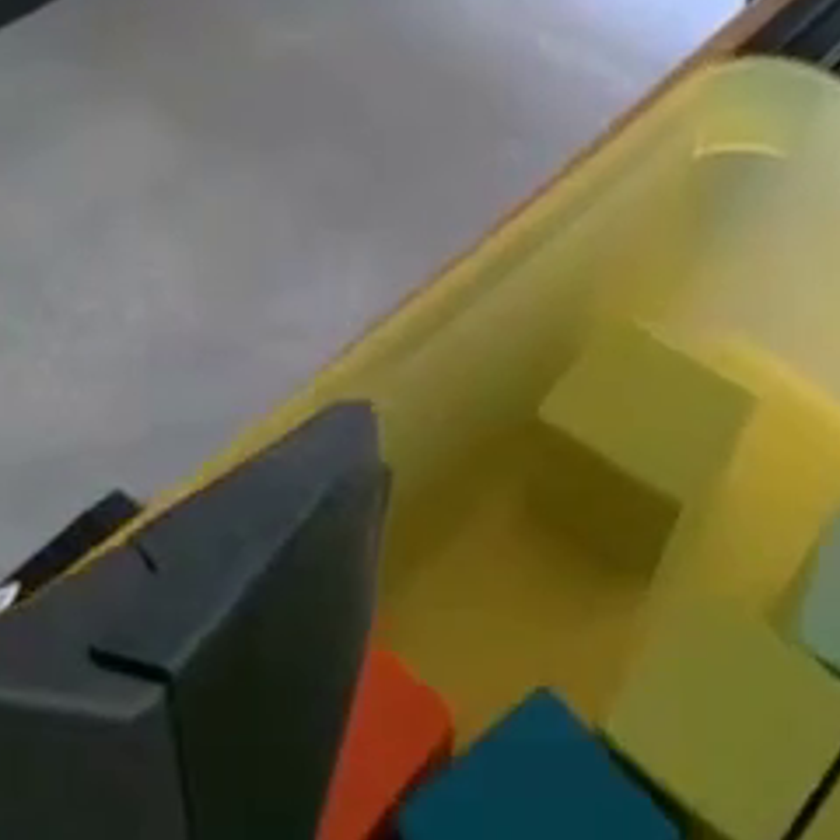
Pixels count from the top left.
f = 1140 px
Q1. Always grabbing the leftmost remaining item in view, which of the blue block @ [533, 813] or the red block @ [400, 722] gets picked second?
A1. the blue block

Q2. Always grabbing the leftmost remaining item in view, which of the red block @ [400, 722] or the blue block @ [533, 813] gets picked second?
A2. the blue block

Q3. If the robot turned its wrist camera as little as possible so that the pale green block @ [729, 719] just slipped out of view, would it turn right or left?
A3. left

